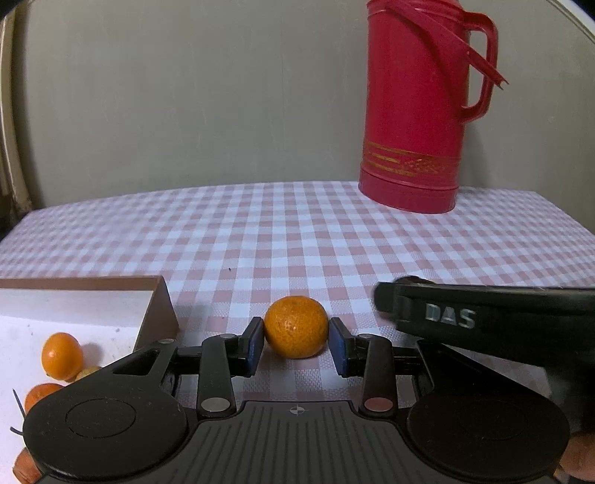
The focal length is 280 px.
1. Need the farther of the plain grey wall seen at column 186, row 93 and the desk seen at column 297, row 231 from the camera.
The plain grey wall
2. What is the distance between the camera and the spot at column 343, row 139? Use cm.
Approx. 41.8 cm
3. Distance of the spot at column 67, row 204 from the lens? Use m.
Approx. 0.394 m
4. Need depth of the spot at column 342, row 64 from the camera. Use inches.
Approx. 13.8 in
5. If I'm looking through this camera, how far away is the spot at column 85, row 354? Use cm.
Approx. 14.4 cm
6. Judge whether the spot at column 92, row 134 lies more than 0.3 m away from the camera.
Yes
